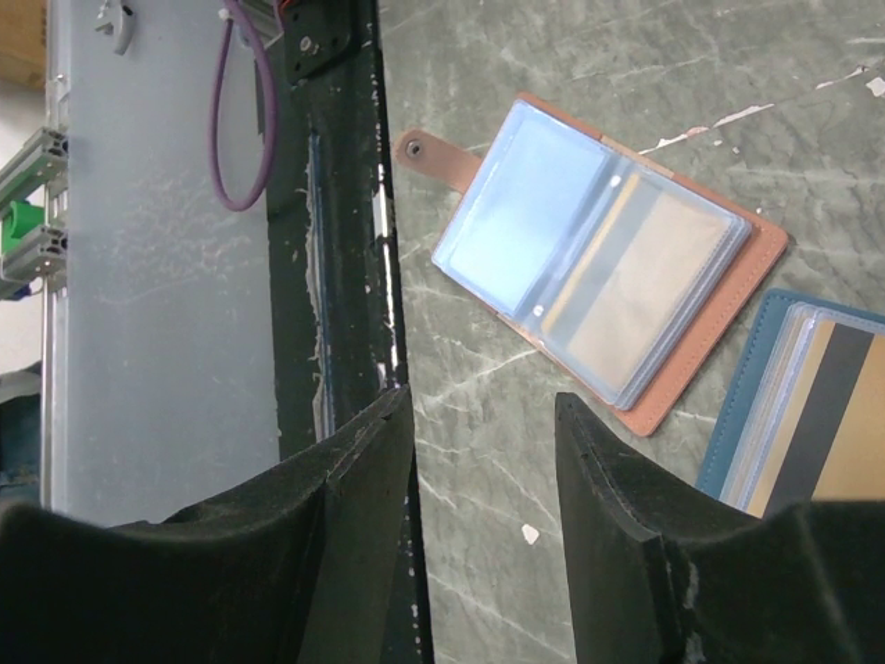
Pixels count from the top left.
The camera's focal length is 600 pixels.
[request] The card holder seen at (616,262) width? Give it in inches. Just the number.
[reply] 3.9
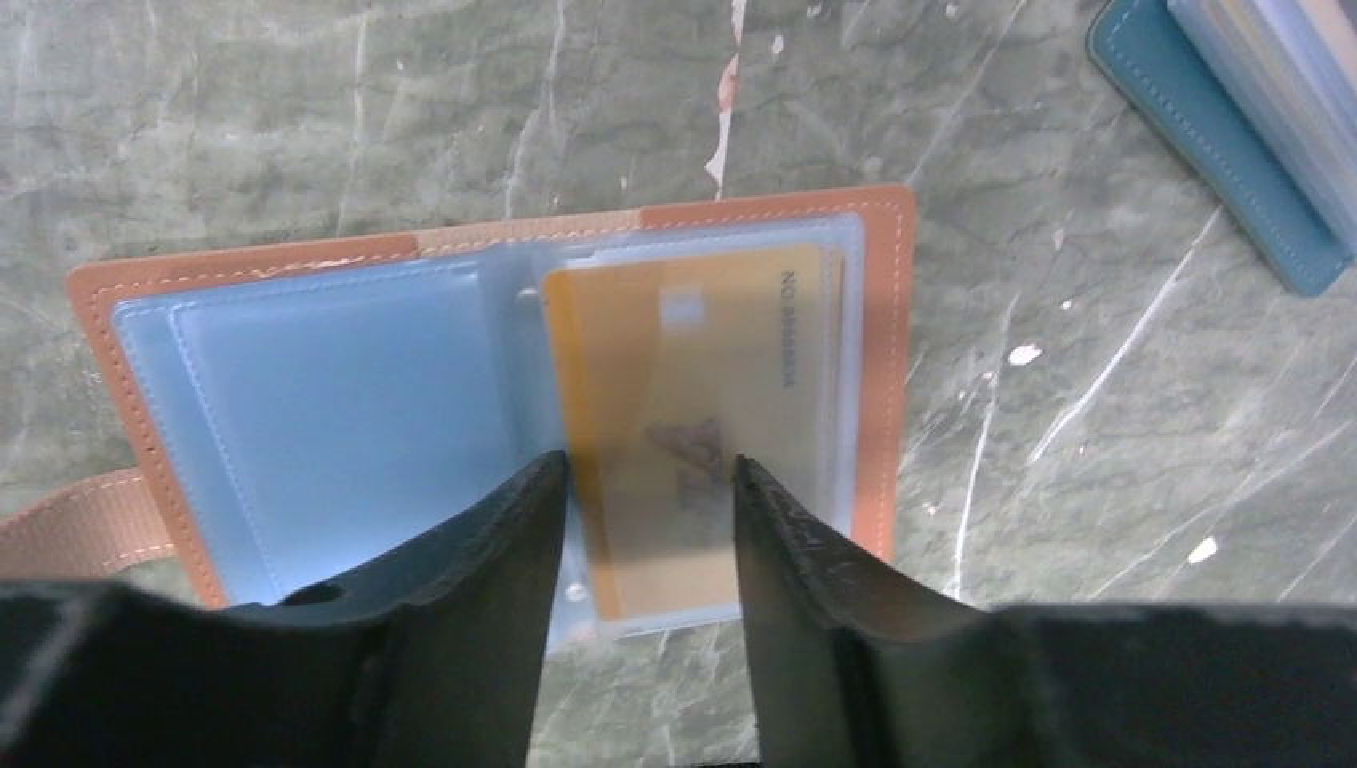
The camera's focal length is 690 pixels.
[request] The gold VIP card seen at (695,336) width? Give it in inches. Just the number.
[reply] 2.2
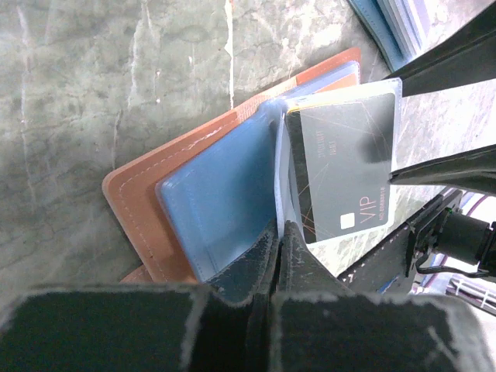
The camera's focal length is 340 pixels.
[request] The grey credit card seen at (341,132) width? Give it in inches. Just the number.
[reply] 2.0
